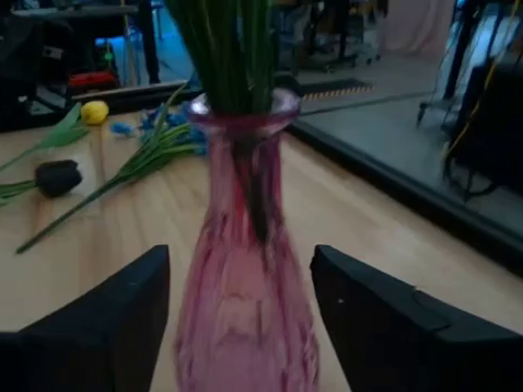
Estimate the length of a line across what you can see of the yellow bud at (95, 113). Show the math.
True size ≈ 4.0 cm
Opposite edges: (81, 113), (108, 113)
Size in the image = 108 − 81 = 27 px
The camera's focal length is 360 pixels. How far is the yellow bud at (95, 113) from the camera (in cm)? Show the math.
Distance from the camera = focal length × true size ÷ size in the image = 360 × 4.0 ÷ 27 = 53.3 cm
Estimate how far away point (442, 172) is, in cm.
195.3
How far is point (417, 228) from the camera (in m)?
0.279
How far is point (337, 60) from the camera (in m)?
4.107
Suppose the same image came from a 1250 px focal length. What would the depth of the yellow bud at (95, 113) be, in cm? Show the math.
Distance from the camera = focal length × true size ÷ size in the image = 1250 × 4.0 ÷ 27 = 185.2 cm
